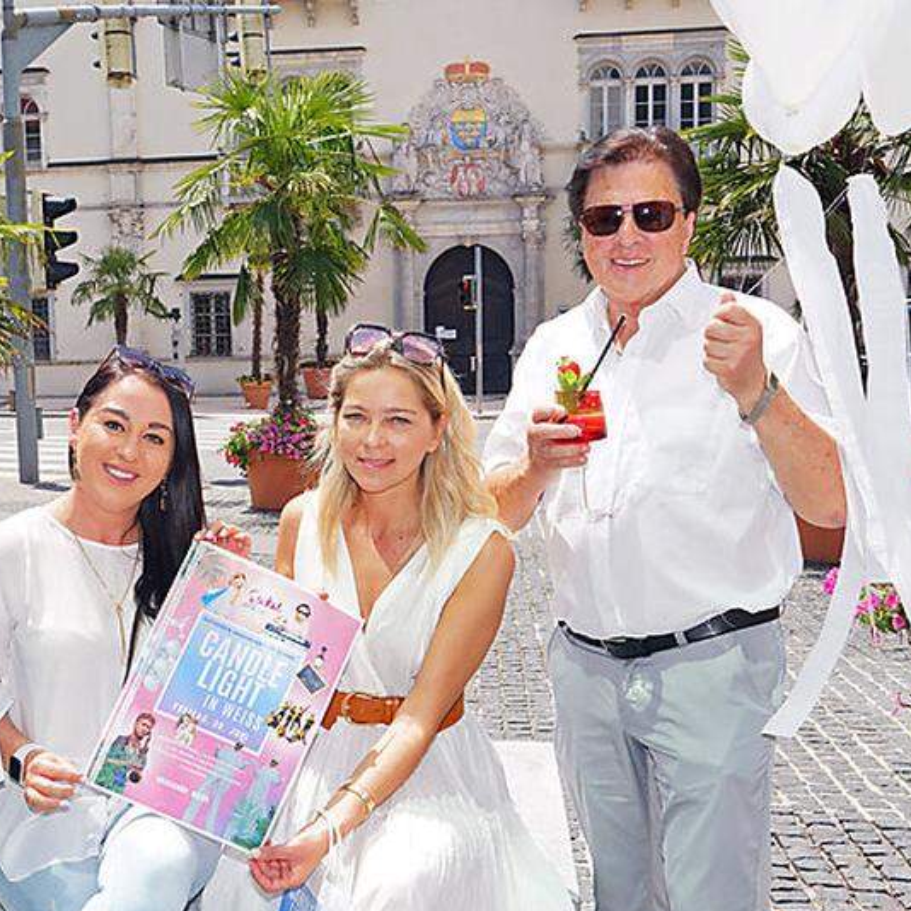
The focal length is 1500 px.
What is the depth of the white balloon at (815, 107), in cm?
306.1
